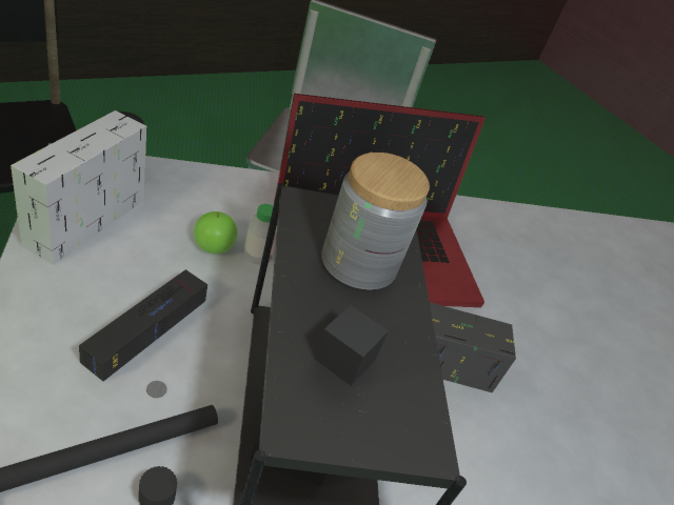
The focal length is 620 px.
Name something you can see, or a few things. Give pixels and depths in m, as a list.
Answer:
- hammer [64,459]: 0.672 m
- coin [156,389]: 0.790 m
- cap [157,486]: 0.669 m
- box [79,185]: 0.870 m

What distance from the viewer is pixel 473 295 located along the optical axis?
1.060 meters

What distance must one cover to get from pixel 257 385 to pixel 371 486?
7.52 inches

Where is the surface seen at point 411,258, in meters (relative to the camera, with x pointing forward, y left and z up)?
(0.731, -0.086, -0.007)

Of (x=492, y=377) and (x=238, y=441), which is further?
(x=492, y=377)

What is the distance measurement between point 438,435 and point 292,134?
0.624 meters

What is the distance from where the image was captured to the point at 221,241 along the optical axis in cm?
96.3

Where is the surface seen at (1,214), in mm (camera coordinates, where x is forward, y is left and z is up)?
(2150, 1192, 137)

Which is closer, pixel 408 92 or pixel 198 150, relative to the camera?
pixel 408 92

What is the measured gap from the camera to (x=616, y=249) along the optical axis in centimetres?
128.4

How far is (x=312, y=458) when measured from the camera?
1.675 feet

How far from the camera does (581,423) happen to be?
0.926m

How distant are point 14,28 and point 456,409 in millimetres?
1618

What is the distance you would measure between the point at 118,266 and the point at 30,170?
7.57 inches

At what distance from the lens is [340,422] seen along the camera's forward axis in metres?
0.543

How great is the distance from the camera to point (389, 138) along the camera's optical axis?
1.081 m

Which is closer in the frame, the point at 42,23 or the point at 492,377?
the point at 492,377

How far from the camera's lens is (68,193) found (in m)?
0.856
